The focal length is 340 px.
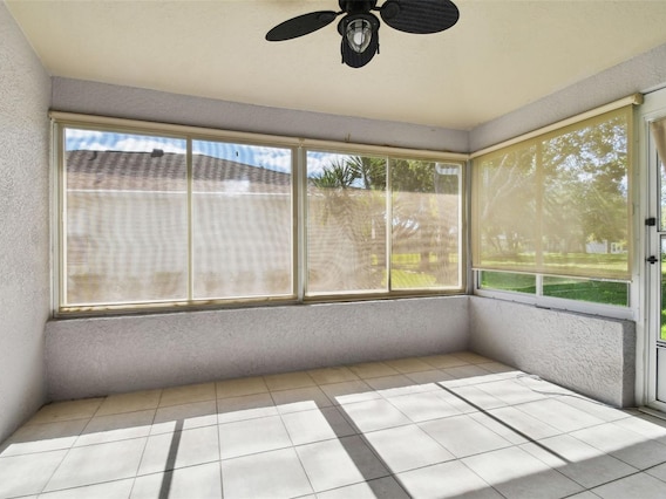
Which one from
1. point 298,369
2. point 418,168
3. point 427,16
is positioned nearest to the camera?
point 427,16

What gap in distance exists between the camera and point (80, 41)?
2.39 metres

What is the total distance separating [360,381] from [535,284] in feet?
6.76

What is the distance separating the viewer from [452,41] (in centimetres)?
246

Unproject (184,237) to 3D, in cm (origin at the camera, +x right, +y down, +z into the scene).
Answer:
(-140, -11, 319)

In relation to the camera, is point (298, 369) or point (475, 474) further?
point (298, 369)

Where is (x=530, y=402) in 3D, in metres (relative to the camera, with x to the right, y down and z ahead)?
(1.59, 1.24, 2.83)

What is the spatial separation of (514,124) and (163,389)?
4.40 meters

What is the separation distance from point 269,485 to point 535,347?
284 centimetres

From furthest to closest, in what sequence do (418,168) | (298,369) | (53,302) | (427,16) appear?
(418,168)
(298,369)
(53,302)
(427,16)

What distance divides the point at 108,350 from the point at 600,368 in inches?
163

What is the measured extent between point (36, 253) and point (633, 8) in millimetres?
4414

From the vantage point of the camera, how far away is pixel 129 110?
3041 mm

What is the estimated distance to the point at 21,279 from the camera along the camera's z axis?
236cm

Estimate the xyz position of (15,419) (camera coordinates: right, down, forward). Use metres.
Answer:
(-2.19, 1.18, 2.30)

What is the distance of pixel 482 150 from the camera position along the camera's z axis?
410cm

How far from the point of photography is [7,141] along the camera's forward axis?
2178mm

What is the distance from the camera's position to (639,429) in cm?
241

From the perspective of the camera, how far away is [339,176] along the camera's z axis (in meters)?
3.77

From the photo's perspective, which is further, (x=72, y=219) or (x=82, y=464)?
(x=72, y=219)

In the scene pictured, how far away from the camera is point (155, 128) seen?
3074 mm

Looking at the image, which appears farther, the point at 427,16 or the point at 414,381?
the point at 414,381

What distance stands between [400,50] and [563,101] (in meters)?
1.75
